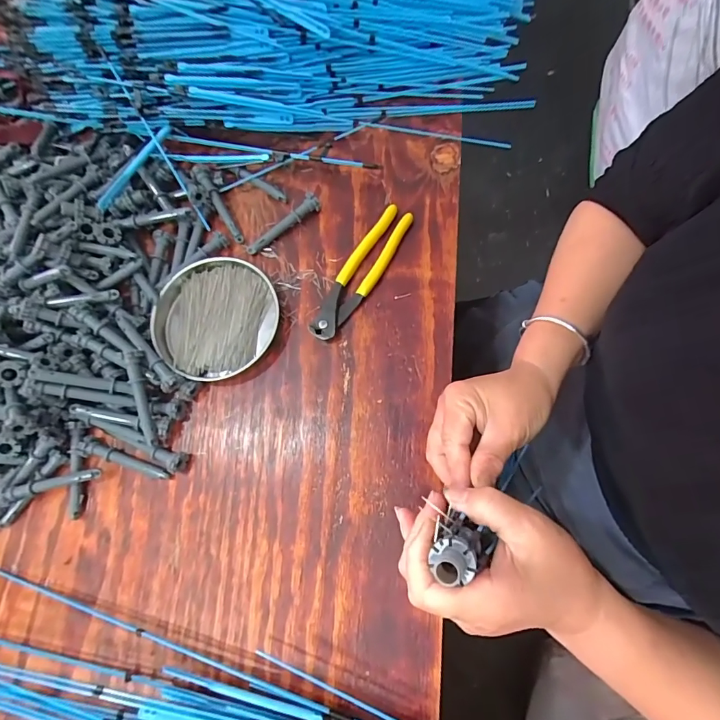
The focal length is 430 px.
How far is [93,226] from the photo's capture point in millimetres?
465

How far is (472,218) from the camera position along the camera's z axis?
130.1cm

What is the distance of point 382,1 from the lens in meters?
0.50

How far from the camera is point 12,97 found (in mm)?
562

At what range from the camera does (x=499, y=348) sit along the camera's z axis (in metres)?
0.56

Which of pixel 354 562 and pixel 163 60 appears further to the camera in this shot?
pixel 163 60

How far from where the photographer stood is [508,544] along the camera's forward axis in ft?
0.75

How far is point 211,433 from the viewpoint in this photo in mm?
438

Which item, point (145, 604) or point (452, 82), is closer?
point (145, 604)

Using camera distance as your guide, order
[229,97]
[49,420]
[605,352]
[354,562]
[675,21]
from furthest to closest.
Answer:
[675,21] → [229,97] → [49,420] → [354,562] → [605,352]

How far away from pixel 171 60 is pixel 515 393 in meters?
0.49

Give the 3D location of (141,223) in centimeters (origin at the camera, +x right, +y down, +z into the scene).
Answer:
(-23.9, -14.9, 48.2)

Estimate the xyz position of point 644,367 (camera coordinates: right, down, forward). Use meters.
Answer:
(0.179, 0.005, 0.264)

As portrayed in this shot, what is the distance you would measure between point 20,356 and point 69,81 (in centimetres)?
29.8

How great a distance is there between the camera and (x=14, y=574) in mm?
423

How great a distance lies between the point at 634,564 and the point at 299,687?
1.100 ft

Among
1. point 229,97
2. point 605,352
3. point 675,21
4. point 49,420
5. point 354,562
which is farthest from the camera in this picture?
point 675,21

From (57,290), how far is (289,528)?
331mm

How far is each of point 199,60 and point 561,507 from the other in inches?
24.92

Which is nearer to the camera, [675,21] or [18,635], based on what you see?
[18,635]

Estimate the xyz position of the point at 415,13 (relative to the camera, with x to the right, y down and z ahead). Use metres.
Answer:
(0.067, -0.406, 0.508)

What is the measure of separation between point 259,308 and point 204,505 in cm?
20.4

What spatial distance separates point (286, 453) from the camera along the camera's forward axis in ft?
1.38
